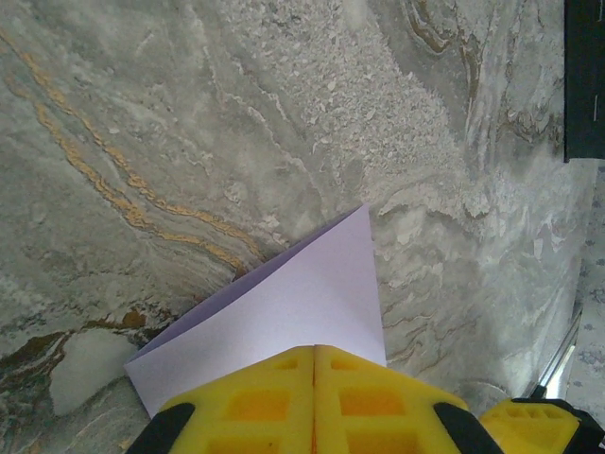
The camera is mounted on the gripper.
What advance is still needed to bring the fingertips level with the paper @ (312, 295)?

3.9 centimeters

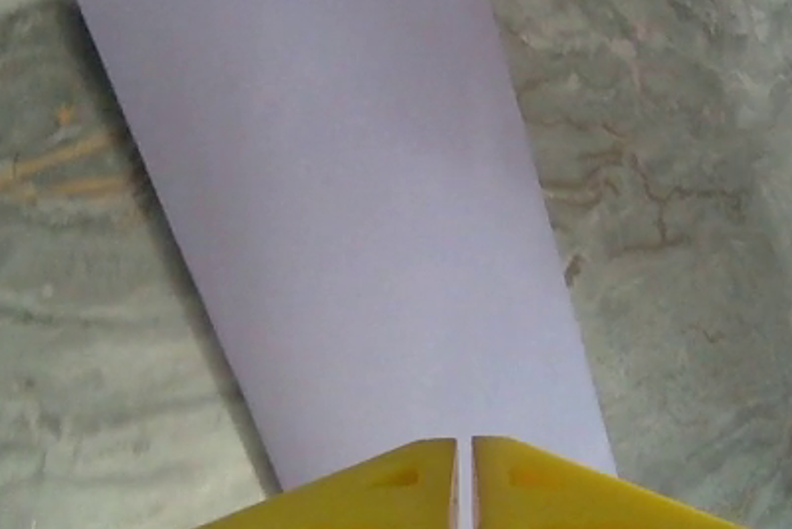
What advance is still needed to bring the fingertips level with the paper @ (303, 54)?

8.5 centimeters

